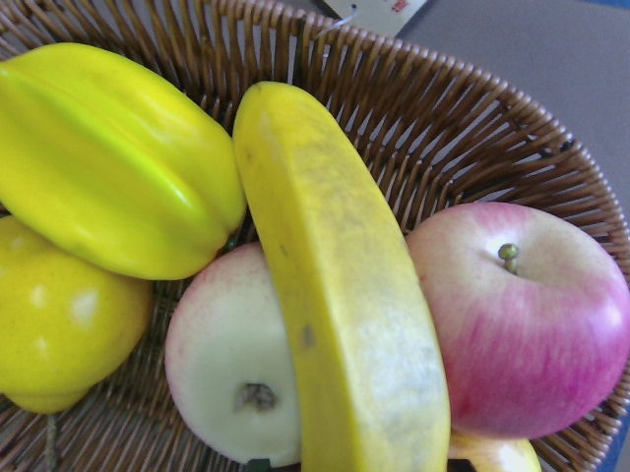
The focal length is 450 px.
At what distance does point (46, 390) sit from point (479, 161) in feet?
0.62

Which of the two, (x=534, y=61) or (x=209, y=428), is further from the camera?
(x=534, y=61)

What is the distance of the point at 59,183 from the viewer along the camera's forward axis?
0.495ft

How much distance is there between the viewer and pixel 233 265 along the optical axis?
6.37 inches

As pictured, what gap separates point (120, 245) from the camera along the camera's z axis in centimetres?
15.7

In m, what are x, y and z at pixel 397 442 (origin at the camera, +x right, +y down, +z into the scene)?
(0.021, 0.053, 0.116)

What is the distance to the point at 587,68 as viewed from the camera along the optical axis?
0.20m

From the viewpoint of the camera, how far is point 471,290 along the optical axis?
0.14m

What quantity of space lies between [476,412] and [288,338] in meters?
0.06

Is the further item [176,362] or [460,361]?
[176,362]

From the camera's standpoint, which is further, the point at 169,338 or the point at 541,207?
the point at 541,207

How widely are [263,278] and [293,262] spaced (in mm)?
25

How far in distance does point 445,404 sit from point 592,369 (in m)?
0.04

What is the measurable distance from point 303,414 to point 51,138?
0.387ft

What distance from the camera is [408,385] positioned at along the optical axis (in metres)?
0.12

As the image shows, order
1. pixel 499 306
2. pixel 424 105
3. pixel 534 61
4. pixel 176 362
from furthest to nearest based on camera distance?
1. pixel 534 61
2. pixel 424 105
3. pixel 176 362
4. pixel 499 306

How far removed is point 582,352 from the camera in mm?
130

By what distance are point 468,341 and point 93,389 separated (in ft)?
0.63

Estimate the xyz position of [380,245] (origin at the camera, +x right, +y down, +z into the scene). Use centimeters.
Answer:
(1.9, 0.3, 13.4)

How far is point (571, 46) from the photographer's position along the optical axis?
0.20 m

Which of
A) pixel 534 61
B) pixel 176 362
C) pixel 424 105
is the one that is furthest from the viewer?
pixel 534 61

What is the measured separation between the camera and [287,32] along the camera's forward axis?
163mm

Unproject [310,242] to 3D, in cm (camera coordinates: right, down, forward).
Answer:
(-0.2, 0.2, 12.9)
